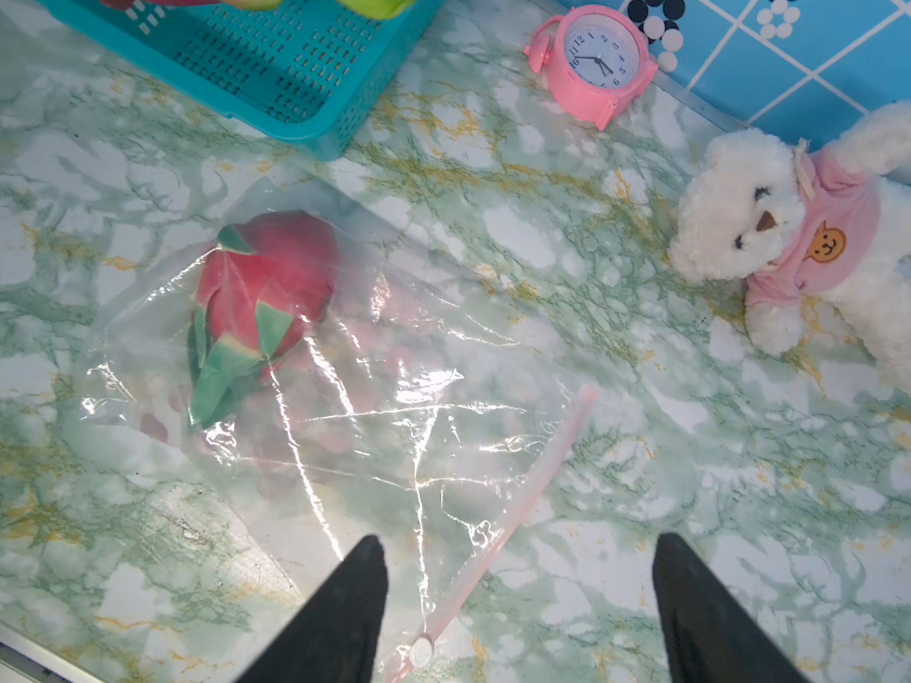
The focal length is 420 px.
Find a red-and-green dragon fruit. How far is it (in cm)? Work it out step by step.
Location: (267, 282)
Opposite edges: (239, 400), (283, 212)
Apparent size = sqrt((283 - 239)^2 + (400 - 212)^2) = 193 px
Physical size ≈ 15.4 cm
Distance from the camera = focal length * physical size / apparent size = 420 * 15.4 / 193 = 33.5 cm
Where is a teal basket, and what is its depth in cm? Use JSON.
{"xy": [296, 68], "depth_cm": 42.4}
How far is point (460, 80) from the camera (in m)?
0.458
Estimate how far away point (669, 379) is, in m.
0.435
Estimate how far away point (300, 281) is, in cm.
32.7
